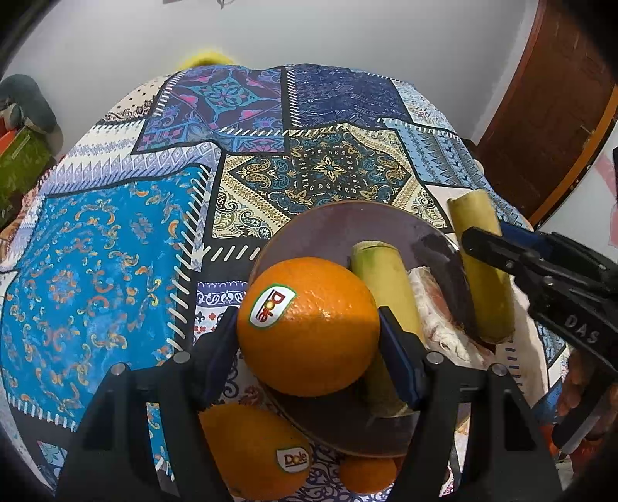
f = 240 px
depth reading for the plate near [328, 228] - 18.2 cm
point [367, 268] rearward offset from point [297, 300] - 5.9 cm
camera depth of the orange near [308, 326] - 8.4 cm
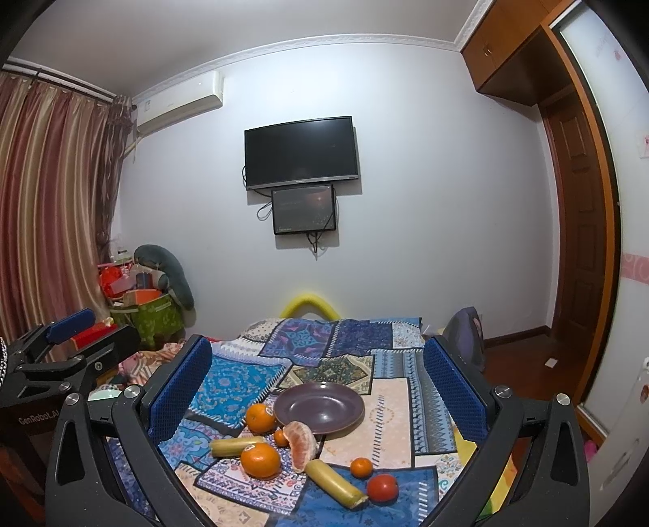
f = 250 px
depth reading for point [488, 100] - 129.2 cm
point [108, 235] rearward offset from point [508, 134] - 29.2 cm
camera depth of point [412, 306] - 159.9 cm
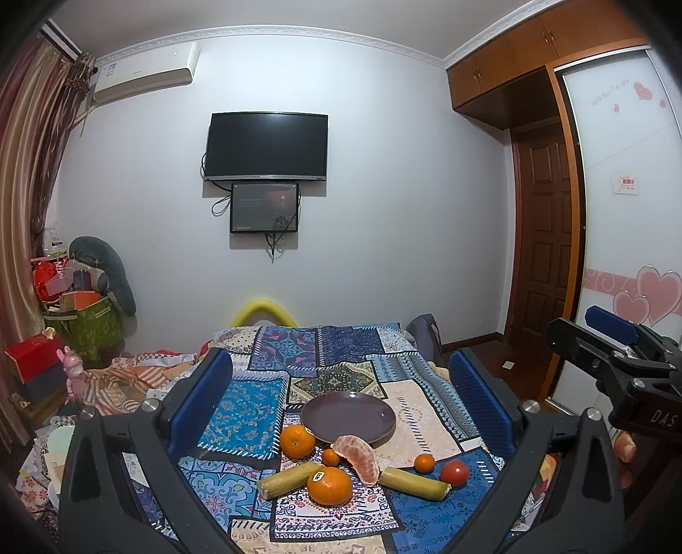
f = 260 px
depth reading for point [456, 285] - 194.0 cm
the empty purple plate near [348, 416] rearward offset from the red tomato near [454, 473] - 19.7 cm
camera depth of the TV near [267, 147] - 134.8 cm
